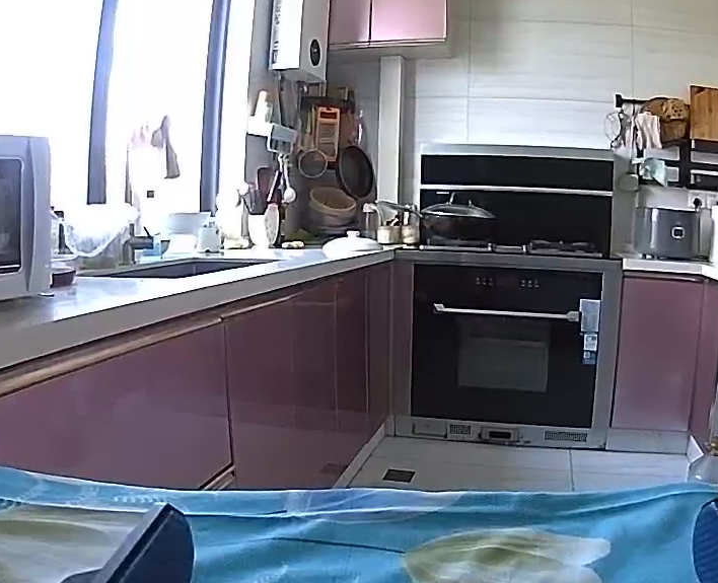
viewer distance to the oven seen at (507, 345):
2.4 m
